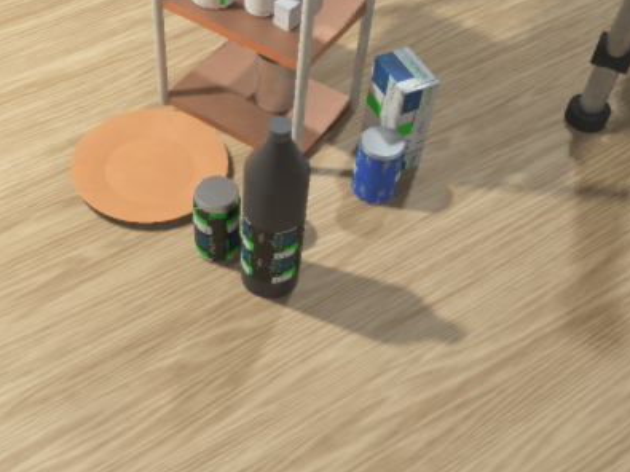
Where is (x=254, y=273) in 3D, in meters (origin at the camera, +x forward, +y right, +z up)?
(1.241, -0.087, -0.054)

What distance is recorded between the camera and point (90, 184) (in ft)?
4.512

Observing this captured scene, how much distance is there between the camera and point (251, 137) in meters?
1.464

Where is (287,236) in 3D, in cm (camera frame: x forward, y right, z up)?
(117.4, -3.7, -0.1)

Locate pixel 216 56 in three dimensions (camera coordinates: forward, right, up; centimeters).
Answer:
(159.0, -18.2, 33.0)

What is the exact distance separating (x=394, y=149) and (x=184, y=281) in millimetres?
380

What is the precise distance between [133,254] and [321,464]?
0.435 meters

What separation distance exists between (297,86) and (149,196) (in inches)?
11.78

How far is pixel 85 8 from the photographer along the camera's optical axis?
66.06 inches

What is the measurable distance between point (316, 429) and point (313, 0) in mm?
578

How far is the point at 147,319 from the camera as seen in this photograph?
1.238 meters

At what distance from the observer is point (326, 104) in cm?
153.0

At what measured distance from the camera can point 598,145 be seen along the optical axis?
5.056 ft

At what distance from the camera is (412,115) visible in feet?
4.485

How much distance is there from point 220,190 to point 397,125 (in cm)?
31.4

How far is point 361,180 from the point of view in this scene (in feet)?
4.539

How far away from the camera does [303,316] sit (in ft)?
4.150
